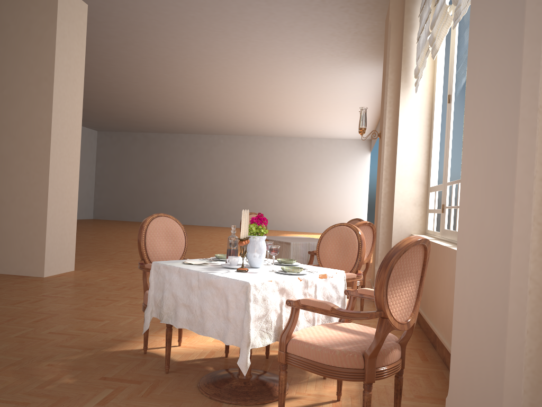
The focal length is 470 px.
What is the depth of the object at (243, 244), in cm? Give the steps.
Opposite edges: (245, 209), (242, 272)
Physical span: about 32.2 cm
Span in the image = sqrt((245 - 242)^2 + (272 - 209)^2) = 63 px
Distance from the camera = focal length * physical span / span in the image = 470 * 32.2 / 63 = 240.2 cm
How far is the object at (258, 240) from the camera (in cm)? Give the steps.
Opposite edges: (259, 212), (255, 267)
Physical span: about 30.5 cm
Span in the image = sqrt((259 - 255)^2 + (267 - 212)^2) = 55 px
Distance from the camera = focal length * physical span / span in the image = 470 * 30.5 / 55 = 260.6 cm
